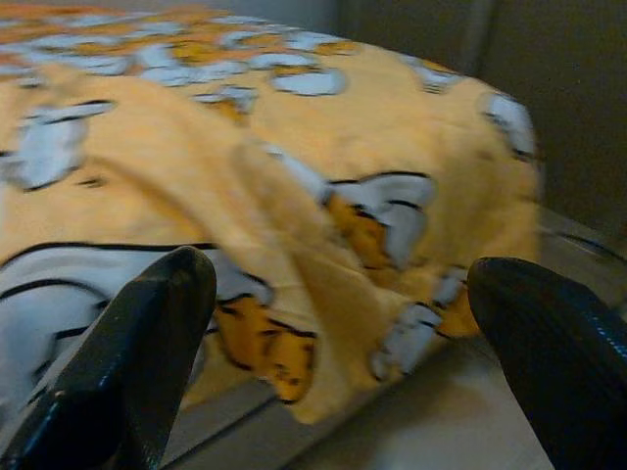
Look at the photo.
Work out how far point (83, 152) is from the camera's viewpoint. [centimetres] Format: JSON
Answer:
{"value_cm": 34.8}
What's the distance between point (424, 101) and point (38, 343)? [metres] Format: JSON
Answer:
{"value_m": 0.506}
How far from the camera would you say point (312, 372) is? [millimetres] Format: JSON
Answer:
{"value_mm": 393}
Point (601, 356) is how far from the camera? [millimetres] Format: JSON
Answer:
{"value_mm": 62}
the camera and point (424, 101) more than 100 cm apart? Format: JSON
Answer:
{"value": false}
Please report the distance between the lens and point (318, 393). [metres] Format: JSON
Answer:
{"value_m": 0.400}
